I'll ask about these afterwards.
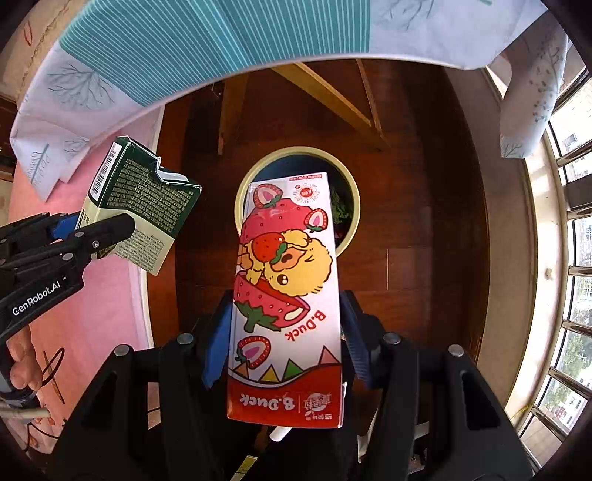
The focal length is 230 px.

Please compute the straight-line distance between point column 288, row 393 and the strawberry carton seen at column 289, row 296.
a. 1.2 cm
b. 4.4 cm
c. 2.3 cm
b.
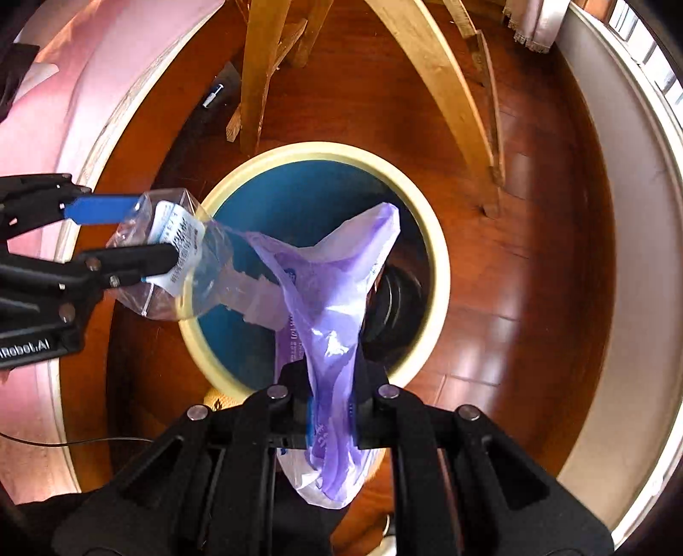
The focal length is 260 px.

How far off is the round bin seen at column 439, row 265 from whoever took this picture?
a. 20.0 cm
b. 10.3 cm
a.
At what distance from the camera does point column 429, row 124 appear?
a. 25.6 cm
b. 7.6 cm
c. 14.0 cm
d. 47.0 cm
d.
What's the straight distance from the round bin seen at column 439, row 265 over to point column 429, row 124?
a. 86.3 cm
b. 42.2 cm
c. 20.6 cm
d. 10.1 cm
b.
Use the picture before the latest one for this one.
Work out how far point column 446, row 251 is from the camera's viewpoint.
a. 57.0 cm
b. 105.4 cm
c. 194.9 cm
a.
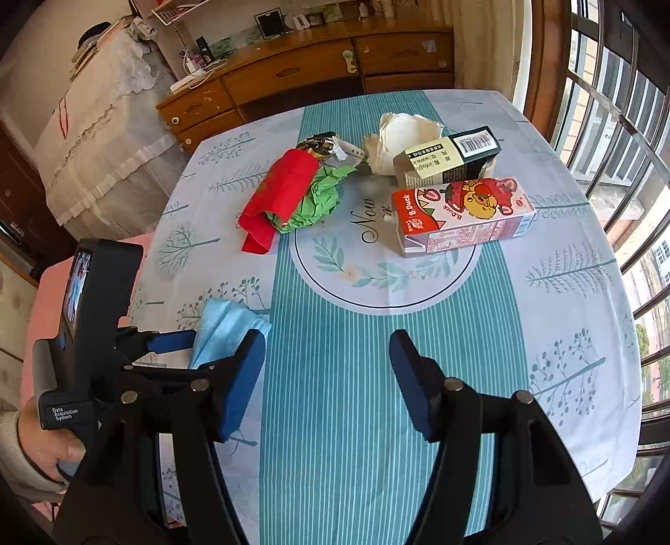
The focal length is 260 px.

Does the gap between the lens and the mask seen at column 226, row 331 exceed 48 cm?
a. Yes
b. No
b.
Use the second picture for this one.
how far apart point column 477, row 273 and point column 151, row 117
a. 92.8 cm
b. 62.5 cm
b.
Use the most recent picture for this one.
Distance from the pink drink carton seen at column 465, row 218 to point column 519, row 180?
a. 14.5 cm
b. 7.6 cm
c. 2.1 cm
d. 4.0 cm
a.
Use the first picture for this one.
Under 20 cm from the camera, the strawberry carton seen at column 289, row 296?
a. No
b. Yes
b.
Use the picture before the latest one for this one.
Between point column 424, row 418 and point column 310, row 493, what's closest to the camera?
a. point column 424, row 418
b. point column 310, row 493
a.
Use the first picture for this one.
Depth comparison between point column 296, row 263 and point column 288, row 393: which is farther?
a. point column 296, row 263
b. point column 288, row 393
a.
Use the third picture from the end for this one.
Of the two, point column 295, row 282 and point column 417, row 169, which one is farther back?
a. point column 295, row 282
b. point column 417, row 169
b.
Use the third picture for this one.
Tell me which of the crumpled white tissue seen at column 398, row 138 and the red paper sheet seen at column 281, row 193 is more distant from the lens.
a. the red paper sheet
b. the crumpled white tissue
b.
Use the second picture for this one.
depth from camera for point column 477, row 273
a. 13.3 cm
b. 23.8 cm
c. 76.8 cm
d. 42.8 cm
d.
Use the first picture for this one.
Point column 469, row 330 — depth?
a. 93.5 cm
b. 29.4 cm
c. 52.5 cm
c.
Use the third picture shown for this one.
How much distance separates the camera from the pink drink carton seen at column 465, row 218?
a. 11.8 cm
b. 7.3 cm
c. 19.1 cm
c.
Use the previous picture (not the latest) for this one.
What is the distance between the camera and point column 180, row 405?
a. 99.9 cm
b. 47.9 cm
b.
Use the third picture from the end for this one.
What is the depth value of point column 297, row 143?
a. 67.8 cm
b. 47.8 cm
a.
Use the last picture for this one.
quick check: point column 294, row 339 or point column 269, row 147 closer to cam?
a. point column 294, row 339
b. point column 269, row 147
a.
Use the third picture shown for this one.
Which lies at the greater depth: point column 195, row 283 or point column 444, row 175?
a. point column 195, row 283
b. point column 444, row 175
a.
